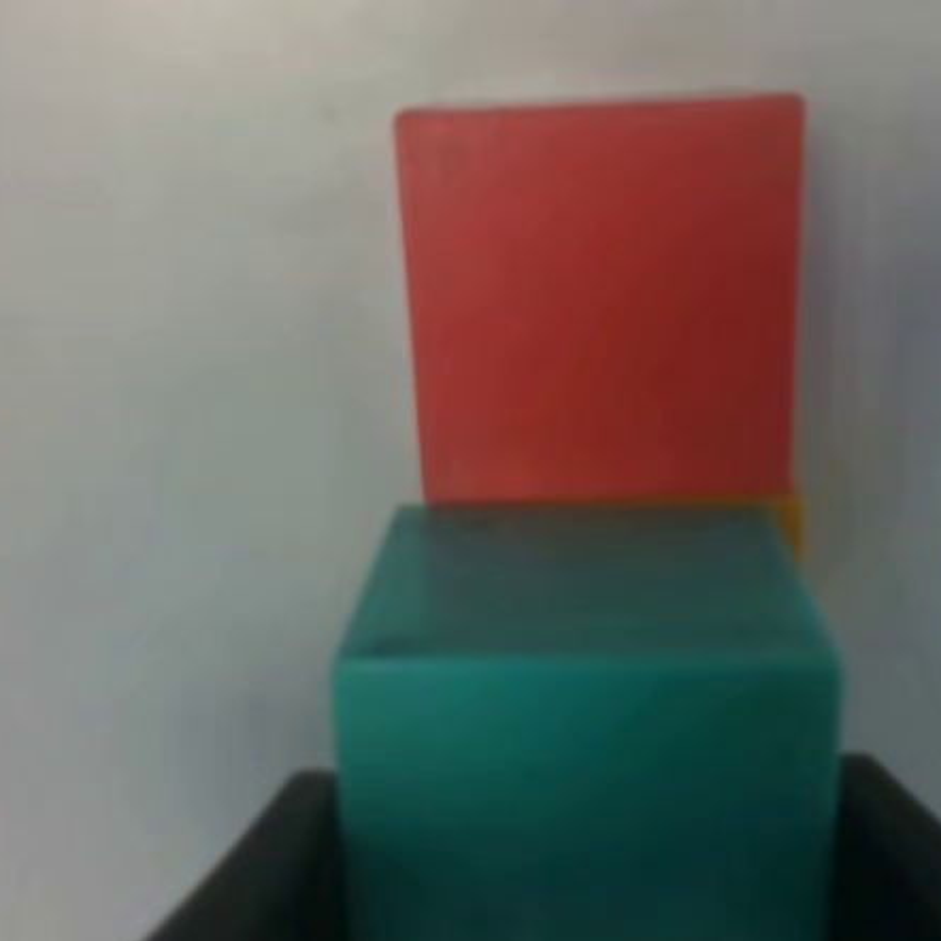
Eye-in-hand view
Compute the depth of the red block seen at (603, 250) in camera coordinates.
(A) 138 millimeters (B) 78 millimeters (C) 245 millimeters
A
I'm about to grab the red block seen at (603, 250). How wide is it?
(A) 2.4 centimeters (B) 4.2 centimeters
B
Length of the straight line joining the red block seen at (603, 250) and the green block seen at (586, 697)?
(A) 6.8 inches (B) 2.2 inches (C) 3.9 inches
B
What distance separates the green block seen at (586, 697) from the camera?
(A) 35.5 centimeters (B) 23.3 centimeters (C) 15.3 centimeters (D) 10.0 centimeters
D
